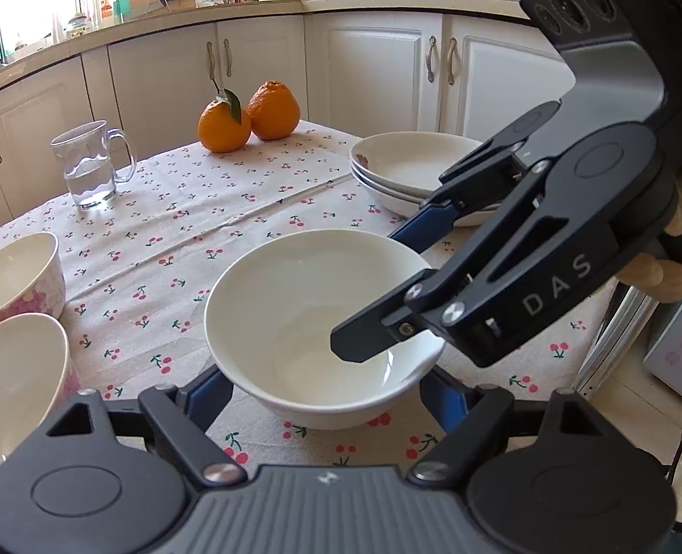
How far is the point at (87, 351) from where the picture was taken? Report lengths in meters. Approx. 0.198 meters
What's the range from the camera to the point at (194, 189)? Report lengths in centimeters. Approx. 38.4 centimeters
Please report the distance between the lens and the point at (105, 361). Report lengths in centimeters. Approx. 19.5 centimeters
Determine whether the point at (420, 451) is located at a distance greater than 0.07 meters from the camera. Yes
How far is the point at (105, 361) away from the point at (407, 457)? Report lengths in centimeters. Approx. 19.4 centimeters
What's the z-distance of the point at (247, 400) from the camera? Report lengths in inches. Approx. 7.1 inches
